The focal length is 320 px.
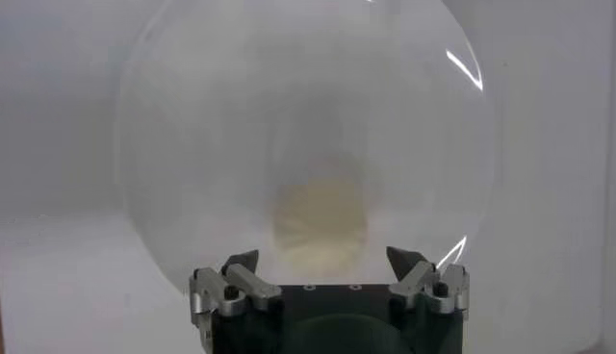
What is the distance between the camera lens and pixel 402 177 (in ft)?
0.96

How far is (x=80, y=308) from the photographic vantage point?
0.24 m

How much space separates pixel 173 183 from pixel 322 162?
12.0 cm

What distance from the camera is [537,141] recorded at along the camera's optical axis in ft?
1.09

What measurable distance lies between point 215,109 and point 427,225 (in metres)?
0.22

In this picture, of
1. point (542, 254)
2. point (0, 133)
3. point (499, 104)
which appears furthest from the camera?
point (542, 254)

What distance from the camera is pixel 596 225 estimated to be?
36.7cm

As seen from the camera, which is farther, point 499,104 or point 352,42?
point 499,104

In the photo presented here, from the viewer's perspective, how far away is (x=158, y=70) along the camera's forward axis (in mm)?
220

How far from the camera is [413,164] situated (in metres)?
0.29

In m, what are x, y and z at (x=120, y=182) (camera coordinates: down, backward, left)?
(0.000, -0.217, 0.131)

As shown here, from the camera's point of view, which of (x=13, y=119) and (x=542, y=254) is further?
(x=542, y=254)

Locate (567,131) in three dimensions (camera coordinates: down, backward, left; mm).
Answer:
(-56, -343, -281)

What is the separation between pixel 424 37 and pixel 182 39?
0.20 m

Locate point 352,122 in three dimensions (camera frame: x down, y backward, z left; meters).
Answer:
(-0.052, -0.275, -0.037)

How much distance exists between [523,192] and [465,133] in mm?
106

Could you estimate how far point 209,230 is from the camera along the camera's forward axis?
0.815 ft

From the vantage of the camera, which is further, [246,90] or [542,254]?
[542,254]

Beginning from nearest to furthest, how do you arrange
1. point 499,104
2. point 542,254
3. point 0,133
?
point 0,133 < point 499,104 < point 542,254

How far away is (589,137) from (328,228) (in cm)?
32.0

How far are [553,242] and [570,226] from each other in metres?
0.03

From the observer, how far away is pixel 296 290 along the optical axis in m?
0.16

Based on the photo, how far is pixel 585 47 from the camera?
34.0 cm
